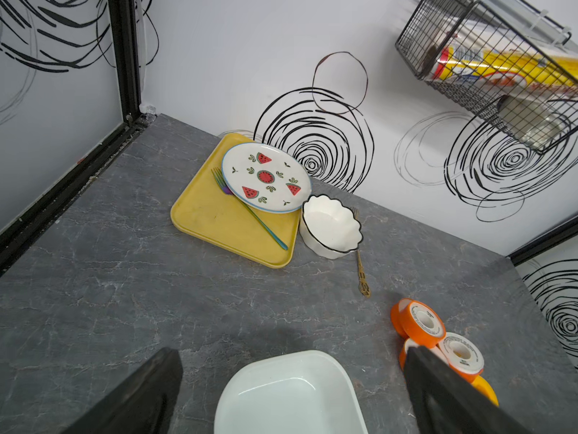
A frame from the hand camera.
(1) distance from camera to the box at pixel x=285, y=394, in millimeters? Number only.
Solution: 320
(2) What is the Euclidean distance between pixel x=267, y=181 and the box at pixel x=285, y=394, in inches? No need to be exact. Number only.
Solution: 15
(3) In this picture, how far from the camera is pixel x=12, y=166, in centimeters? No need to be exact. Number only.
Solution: 34
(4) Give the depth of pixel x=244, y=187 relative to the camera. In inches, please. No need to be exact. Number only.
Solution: 20
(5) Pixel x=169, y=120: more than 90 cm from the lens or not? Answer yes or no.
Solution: no
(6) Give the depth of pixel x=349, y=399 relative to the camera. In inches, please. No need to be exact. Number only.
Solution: 12
